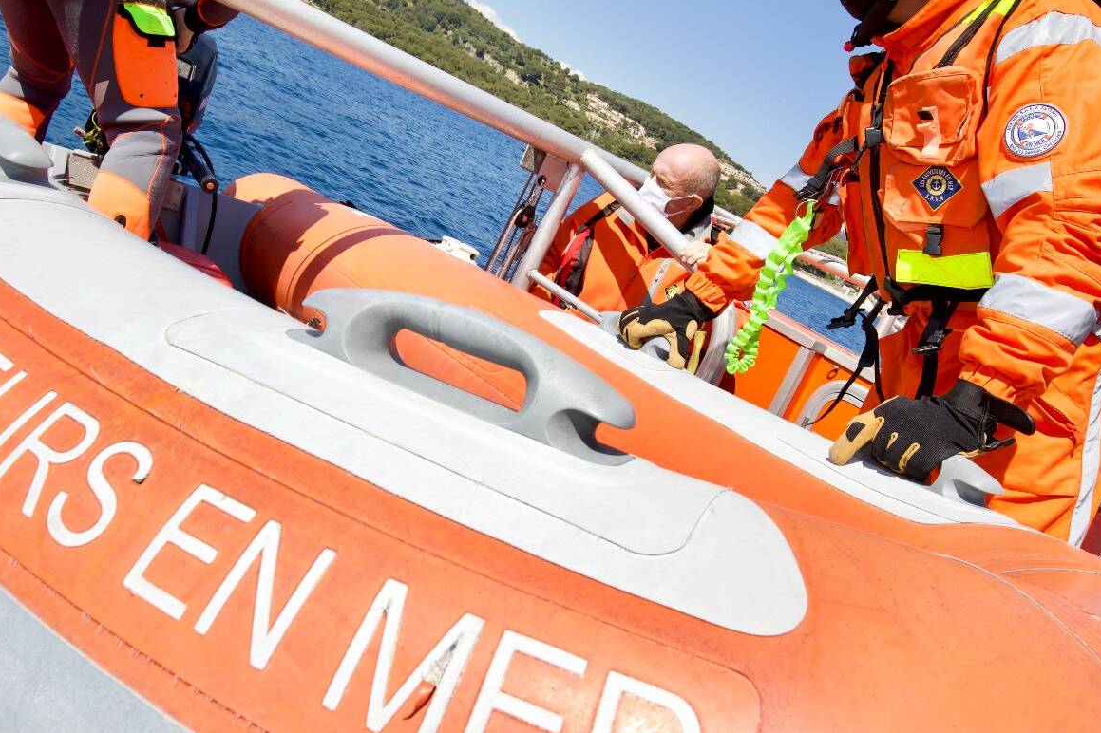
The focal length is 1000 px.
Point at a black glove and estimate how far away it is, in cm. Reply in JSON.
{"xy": [928, 430], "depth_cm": 110.9}
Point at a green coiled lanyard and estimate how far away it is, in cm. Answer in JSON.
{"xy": [768, 291], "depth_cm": 162.3}
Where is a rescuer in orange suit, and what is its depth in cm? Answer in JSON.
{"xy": [960, 200], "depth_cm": 135.9}
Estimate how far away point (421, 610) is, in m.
0.75
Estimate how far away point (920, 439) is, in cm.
110.8
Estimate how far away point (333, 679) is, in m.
0.73
